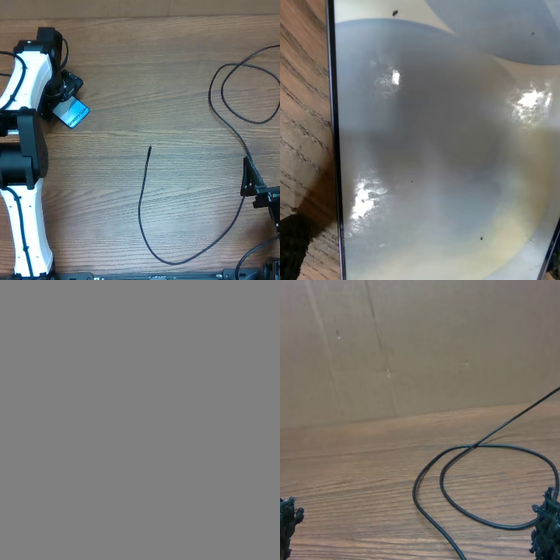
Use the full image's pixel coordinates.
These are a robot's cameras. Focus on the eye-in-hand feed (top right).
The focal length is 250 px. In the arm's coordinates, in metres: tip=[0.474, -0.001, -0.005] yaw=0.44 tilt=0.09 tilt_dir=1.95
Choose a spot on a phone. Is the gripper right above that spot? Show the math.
Phone: at (452, 156)
Going straight down, the gripper lands at: (427, 230)
Error right in the image ~ 0.008 m
Error up in the image ~ 0.031 m
Image right, in the arm's axes = (cos(yaw), sin(yaw)) = (cos(0.44), sin(0.44)) = (0.905, 0.426)
Image up, in the arm's axes = (-sin(yaw), cos(yaw)) = (-0.426, 0.905)
Move = error right * image right + error up * image up = 0.008 * (0.905, 0.426) + 0.031 * (-0.426, 0.905) = (-0.006, 0.031) m
Target = tip + move = (0.474, -0.001) + (-0.006, 0.031) = (0.468, 0.030) m
Distance to move = sqrt((-0.006)**2 + 0.031**2) = 0.032 m
Lined up (within 0.02 m)? 0.032 >= 0.02, so no
